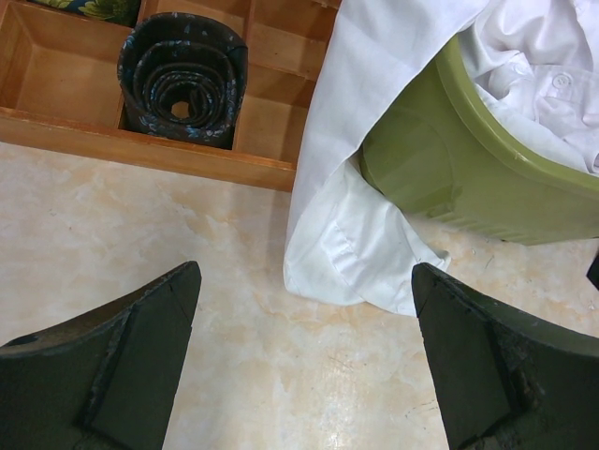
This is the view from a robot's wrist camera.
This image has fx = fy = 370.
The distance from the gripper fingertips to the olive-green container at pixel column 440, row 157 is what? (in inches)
approximately 5.9 in
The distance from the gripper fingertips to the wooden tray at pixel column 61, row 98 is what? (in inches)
approximately 10.7 in
